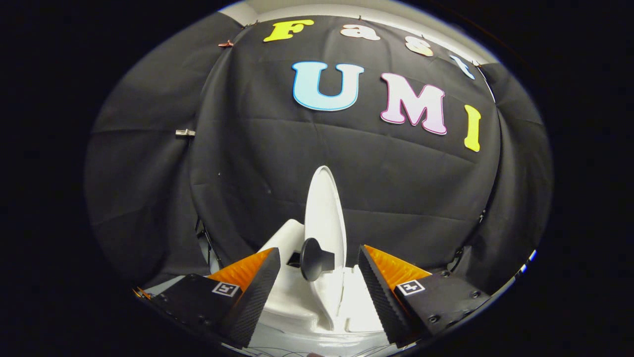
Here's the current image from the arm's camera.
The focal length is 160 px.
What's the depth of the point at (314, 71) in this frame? In camera coordinates, the point at (314, 71) has a depth of 56.9 cm.
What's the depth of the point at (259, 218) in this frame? In camera coordinates, the point at (259, 218) has a depth of 74.4 cm.
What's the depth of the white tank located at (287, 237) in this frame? In camera coordinates, the white tank located at (287, 237) has a depth of 42.2 cm.
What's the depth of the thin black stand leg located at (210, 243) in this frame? In camera coordinates, the thin black stand leg located at (210, 243) has a depth of 71.6 cm.
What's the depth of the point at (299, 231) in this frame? In camera coordinates, the point at (299, 231) has a depth of 48.1 cm.
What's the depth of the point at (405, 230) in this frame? In camera coordinates, the point at (405, 230) has a depth of 73.5 cm.
